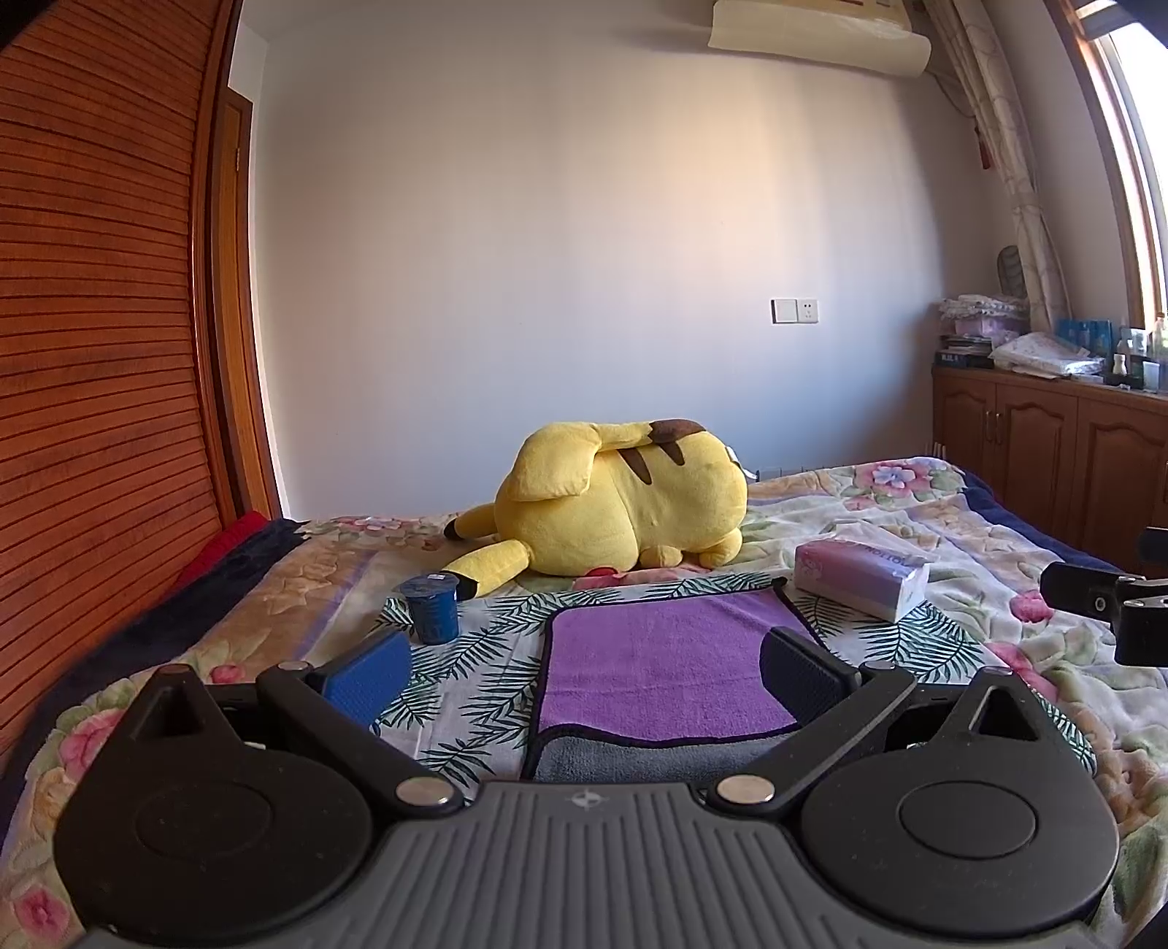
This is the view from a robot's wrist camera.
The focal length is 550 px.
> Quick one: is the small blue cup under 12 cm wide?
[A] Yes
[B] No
[A]
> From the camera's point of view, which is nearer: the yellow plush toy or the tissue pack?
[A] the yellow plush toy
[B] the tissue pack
[B]
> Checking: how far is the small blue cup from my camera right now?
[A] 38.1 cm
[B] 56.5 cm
[B]
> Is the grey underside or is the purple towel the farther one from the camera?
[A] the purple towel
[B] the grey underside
[A]
